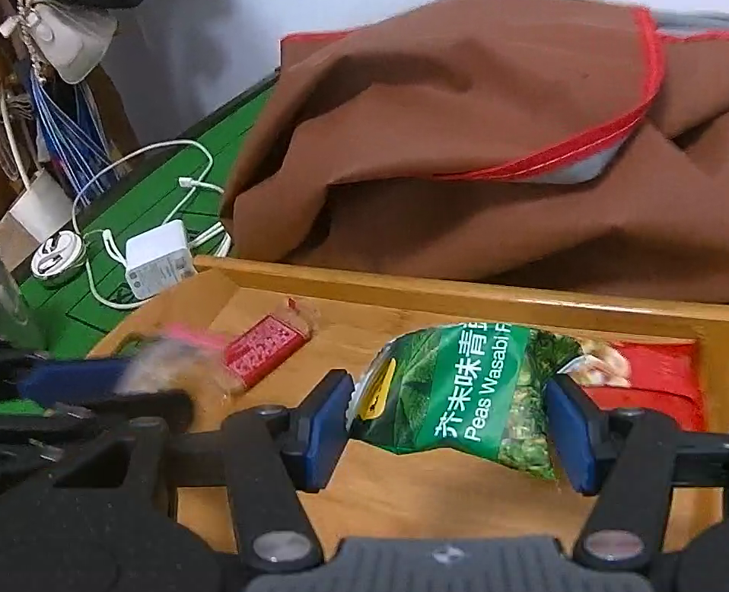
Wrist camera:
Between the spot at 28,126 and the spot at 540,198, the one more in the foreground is the spot at 540,198.
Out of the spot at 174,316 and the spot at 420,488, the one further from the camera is the spot at 174,316.
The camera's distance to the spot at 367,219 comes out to 33.2 cm.
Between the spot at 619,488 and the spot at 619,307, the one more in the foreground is the spot at 619,488.
